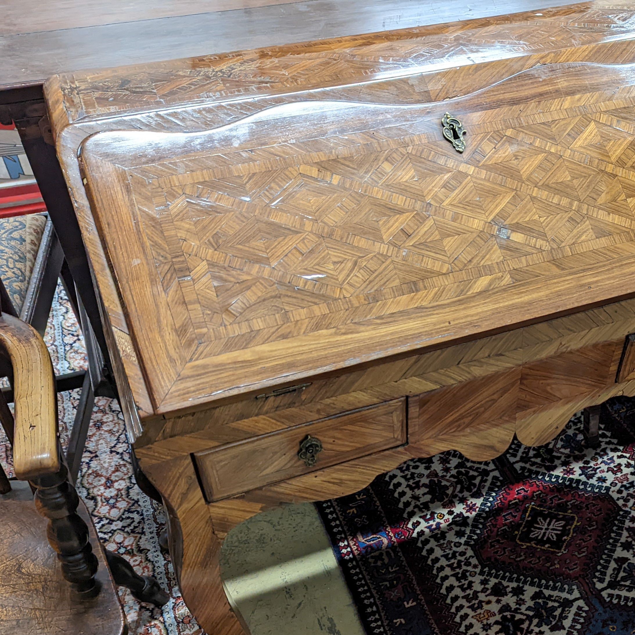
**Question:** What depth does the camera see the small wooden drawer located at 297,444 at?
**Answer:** 4.8 feet

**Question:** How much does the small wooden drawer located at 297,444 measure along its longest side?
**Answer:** 0.9 feet

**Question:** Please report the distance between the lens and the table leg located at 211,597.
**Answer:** 5.0 feet

